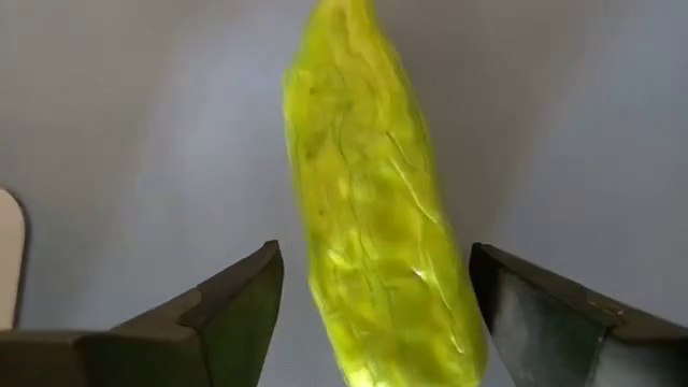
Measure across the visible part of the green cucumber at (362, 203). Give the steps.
Actual size ≈ 3.9 cm
Edge pixels: (303, 220), (437, 182)
Size in the image = sqrt((437 - 303)^2 + (220 - 182)^2) = 139 px
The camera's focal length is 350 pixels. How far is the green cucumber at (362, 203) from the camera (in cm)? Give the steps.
Depth = focal length * actual size / size in the image = 350 * 3.9 / 139 = 9.8 cm
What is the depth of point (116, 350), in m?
0.04
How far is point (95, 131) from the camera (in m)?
0.14
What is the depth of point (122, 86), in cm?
14.5
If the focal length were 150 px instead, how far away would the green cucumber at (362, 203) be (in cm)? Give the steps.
Depth = focal length * actual size / size in the image = 150 * 3.9 / 139 = 4.2 cm
